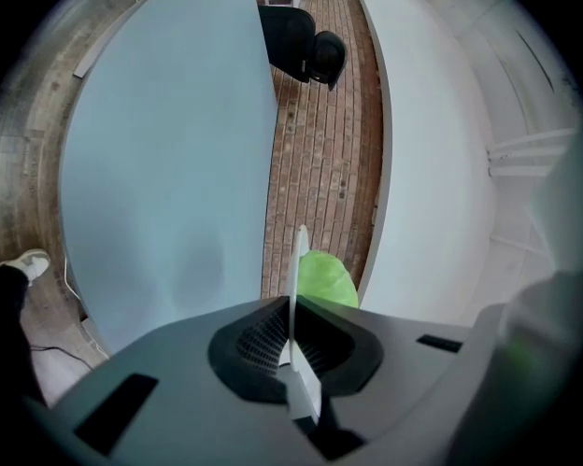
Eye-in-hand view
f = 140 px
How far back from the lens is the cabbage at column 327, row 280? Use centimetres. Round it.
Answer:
12 centimetres
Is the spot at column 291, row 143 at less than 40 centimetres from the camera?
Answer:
Nope
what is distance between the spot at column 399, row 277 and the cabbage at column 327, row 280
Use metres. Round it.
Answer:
0.95 metres
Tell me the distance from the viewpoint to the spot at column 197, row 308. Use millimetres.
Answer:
226 millimetres
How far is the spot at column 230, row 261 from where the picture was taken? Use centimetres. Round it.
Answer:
38 centimetres
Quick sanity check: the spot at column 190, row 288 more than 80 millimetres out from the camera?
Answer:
Yep
